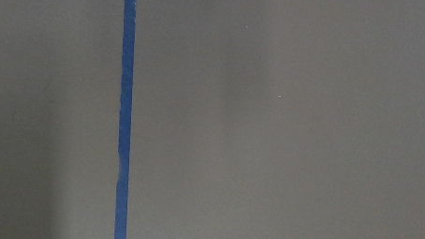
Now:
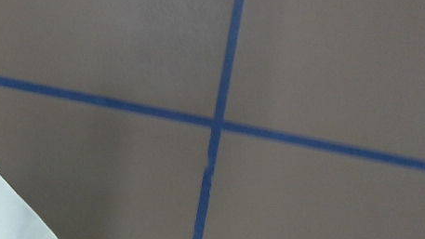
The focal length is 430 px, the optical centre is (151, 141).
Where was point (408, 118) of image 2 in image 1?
out of view
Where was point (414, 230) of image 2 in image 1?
[373, 33]
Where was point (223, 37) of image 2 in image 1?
out of view
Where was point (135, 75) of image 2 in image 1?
out of view
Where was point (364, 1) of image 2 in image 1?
out of view
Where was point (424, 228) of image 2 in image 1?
[384, 30]
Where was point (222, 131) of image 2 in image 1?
out of view
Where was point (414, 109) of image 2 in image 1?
out of view
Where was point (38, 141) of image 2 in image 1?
out of view
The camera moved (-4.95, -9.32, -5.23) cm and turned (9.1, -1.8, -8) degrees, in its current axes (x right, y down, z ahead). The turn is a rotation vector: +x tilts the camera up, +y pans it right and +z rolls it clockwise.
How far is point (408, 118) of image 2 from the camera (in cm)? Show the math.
In image 1: out of view, so can't triangulate
Depth by eye ≈ 43.6 cm
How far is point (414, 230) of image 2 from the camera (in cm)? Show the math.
In image 1: (373, 33)
Lens distortion: small
Corrected for the turn = (373, 33) rotated by (-9.1, 1.8, 8) degrees = (394, 134)
Disparity in y = 134 - 230 = -96 px
Pixels from centre = 134 - 141 = -7 px
Depth = (focal length × move down - pixels from centre × move ahead) / disparity = (430 × (-9.32) - (-7) × (-5.23)) / (-96) = (-4007.6 - 36.61) / (-96) = -4044.21 / (-96) = 42.1 cm
